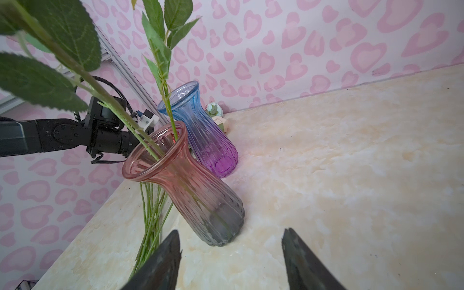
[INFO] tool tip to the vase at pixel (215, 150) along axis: 29.1 cm
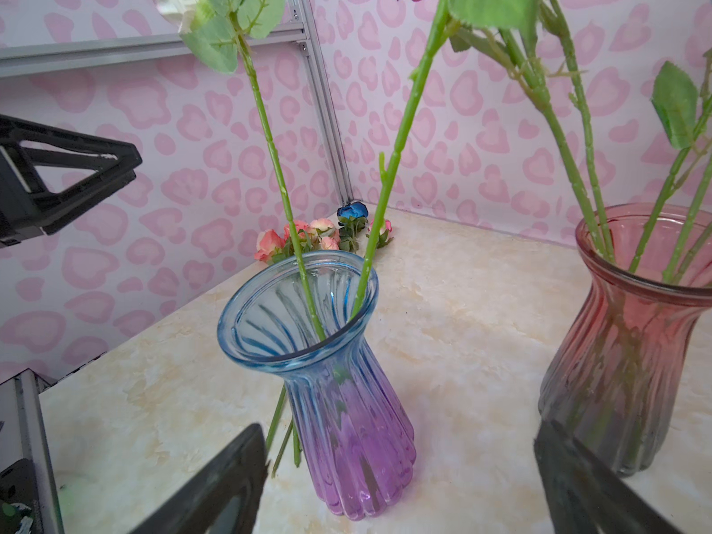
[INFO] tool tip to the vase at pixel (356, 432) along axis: 8.6 cm
